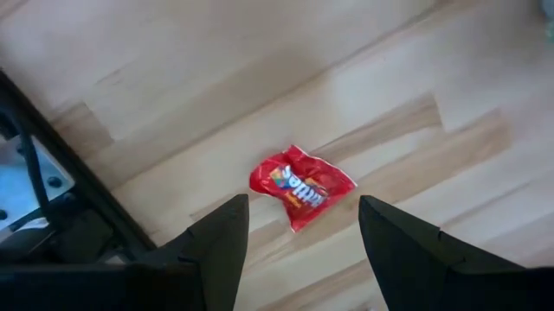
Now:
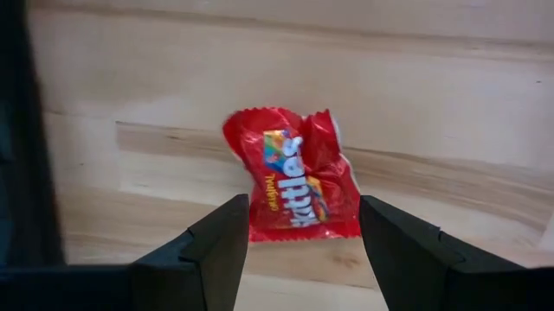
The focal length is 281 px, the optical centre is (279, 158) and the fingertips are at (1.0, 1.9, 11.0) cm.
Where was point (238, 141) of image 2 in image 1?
[260, 186]
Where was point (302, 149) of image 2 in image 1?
[292, 169]
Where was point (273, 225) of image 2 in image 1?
[305, 213]
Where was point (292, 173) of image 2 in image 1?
[295, 184]
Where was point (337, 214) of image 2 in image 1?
[332, 187]
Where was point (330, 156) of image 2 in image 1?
[309, 163]
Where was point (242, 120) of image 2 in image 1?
[256, 175]
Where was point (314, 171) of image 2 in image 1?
[306, 175]
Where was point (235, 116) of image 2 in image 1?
[251, 176]
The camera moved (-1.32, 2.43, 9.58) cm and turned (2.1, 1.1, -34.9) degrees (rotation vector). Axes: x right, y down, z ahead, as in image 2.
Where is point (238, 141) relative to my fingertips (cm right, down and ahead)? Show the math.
Same point in image 1: (260, 186)
Lens distortion: small
Corrected for the turn = (260, 186) rotated by (-2.1, -1.1, 34.9) degrees = (239, 178)
Shift in y = 178 - 141 = 37 px
Pixels from centre = 178 - 158 = 20 px
Depth = (focal length * move down - pixels from centre * move ahead) / shift = (281 * 2.43 - 20 * 9.58) / 37 = (682.83 - 191.6) / 37 = 491.23 / 37 = 13.3 cm
Right of the camera = (x - centre x) * depth / focal length = (238 - 279) * 13.3 / 281 = -1.9 cm
Down from the camera = (y - centre y) * depth / focal length = (141 - 158) * 13.3 / 281 = -0.8 cm
Offset = (right, down, depth) - fingertips = (-1.9, -0.8, 13.3) - (1.0, 1.9, 11.0) = (-2.9, -2.7, 2.3) cm
Is that point where the fingertips would close? no
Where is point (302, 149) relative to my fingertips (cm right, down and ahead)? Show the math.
Same point in image 1: (292, 169)
Lens distortion: small
Corrected for the turn = (292, 169) rotated by (-2.1, -1.1, 34.9) degrees = (275, 183)
Shift in y = 183 - 149 = 34 px
Pixels from centre = 183 - 158 = 25 px
Depth = (focal length * move down - pixels from centre * move ahead) / shift = (281 * 2.43 - 25 * 9.58) / 34 = (682.83 - 239.5) / 34 = 443.33 / 34 = 13.0 cm
Right of the camera = (x - centre x) * depth / focal length = (302 - 279) * 13.0 / 281 = 1.1 cm
Down from the camera = (y - centre y) * depth / focal length = (149 - 158) * 13.0 / 281 = -0.4 cm
Offset = (right, down, depth) - fingertips = (1.1, -0.4, 13.0) - (1.0, 1.9, 11.0) = (0.1, -2.3, 2.0) cm
Is that point where the fingertips would close? no
